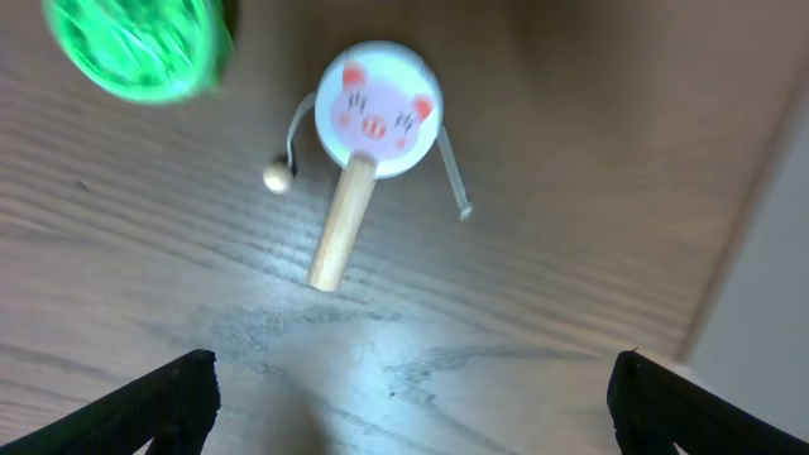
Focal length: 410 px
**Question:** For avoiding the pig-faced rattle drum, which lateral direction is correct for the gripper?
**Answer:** Right.

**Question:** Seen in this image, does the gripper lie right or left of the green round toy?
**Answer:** Right.

